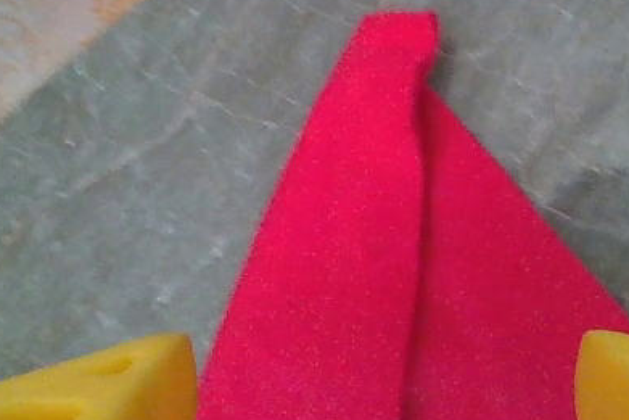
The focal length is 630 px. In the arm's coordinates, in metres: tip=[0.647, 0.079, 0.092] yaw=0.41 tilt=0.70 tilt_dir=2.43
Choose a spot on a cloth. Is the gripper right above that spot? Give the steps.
Cloth: pixel (388, 372)
Where the gripper would land: (473, 311)
Offset right in the picture ~ -0.021 m
Offset up in the picture ~ -0.015 m
Picture right, in the arm's axes = (cos(yaw), sin(yaw)) = (cos(0.41), sin(0.41)) = (0.917, 0.399)
Picture up, in the arm's axes = (-sin(yaw), cos(yaw)) = (-0.399, 0.917)
Move = offset right * picture right + offset up * picture up = -0.021 * (0.917, 0.399) + (-0.015) * (-0.399, 0.917) = (-0.013, -0.022) m
Goal = tip + move = (0.647, 0.079) + (-0.013, -0.022) = (0.634, 0.057) m
Length of the move = sqrt((-0.013)**2 + (-0.022)**2) = 0.026 m
Lined up (within 0.02 m)? 0.026 >= 0.02, so no
